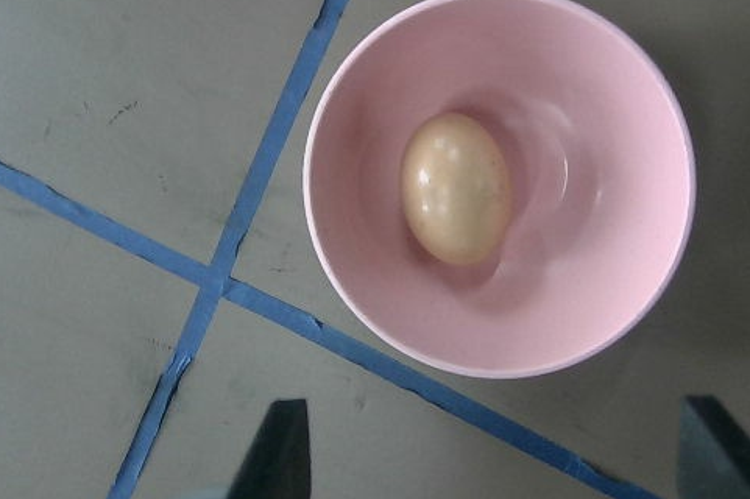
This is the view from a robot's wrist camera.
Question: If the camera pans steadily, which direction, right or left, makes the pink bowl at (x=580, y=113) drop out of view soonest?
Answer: left

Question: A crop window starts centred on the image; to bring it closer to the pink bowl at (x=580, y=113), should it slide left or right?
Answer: right

